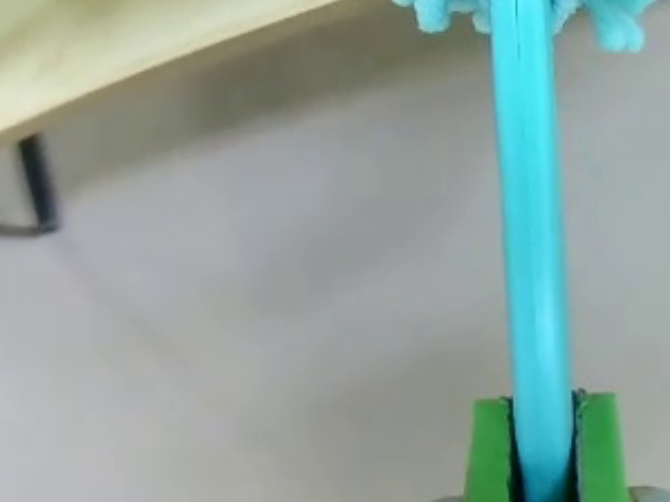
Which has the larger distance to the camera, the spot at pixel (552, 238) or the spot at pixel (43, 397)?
The spot at pixel (43, 397).
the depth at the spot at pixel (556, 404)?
12.6 cm.
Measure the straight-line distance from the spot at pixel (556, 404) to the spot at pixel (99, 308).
29.7 cm.
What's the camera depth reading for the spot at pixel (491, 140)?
35.6 cm.
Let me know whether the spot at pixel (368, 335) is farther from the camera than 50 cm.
No.
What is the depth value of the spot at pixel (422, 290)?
36.0 cm.
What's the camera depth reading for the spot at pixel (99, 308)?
38.3 cm.
